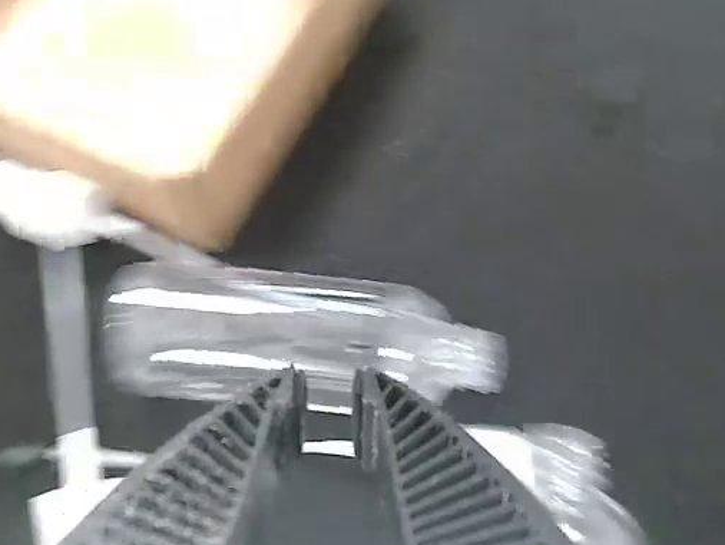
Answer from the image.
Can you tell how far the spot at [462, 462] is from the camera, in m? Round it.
0.10
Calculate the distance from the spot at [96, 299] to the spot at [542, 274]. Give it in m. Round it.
0.16
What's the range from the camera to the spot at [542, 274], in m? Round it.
0.23
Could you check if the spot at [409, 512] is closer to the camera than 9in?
Yes.
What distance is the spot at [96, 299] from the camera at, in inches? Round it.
9
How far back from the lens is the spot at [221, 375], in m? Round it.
0.22
